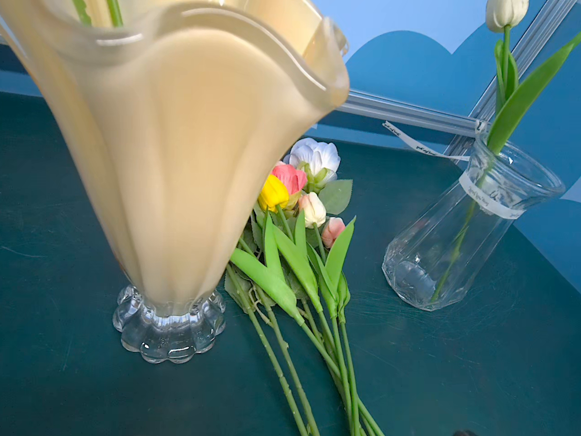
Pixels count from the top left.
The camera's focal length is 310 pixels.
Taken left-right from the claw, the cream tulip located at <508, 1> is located 18.5 cm to the right.
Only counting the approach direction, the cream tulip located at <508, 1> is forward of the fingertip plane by 28.0 cm.
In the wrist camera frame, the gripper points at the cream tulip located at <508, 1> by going up.
